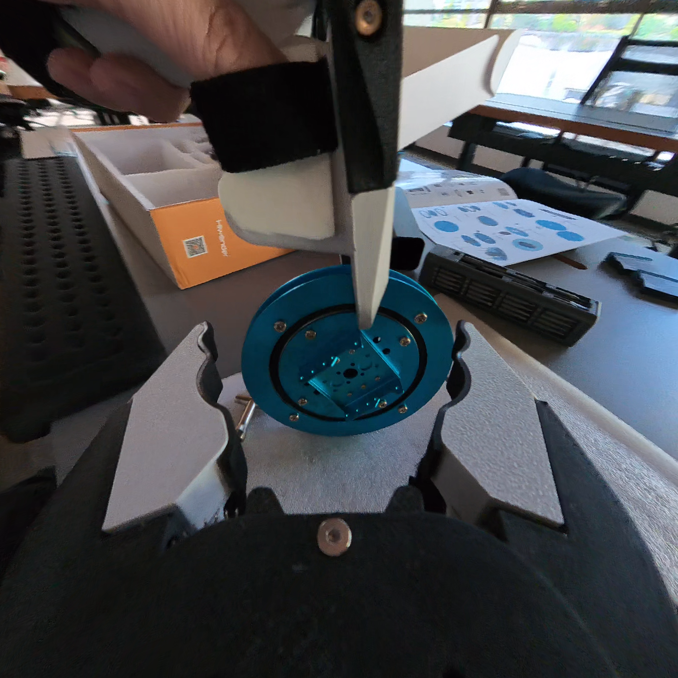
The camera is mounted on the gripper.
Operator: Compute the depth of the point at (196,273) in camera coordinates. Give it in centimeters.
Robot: About 30.3 centimeters.
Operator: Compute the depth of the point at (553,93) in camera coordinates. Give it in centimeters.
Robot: About 259.1 centimeters.
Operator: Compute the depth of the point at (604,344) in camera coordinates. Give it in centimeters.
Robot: About 29.0 centimeters.
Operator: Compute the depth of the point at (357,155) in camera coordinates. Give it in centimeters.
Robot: About 8.4 centimeters.
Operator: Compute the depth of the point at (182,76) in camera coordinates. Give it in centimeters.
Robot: About 9.3 centimeters.
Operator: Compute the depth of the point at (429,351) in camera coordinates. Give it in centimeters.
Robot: About 15.5 centimeters.
